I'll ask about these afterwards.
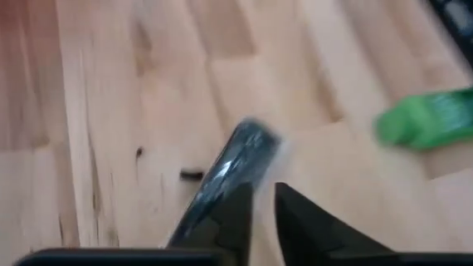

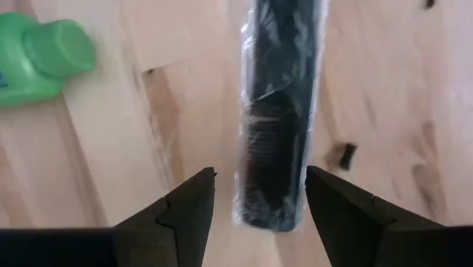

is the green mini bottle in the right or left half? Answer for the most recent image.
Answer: Left.
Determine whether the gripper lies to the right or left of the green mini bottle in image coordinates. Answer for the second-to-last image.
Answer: Left.
